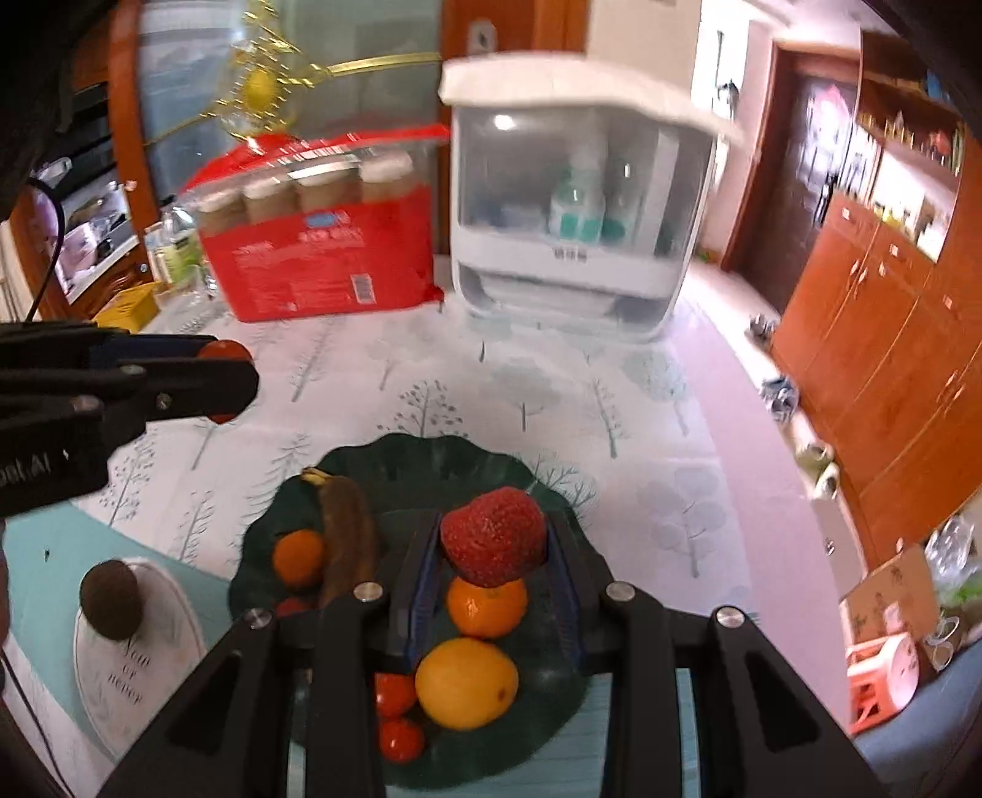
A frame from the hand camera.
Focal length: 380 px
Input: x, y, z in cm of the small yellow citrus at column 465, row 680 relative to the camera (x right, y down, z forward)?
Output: [-1.3, 12.4, 14.9]
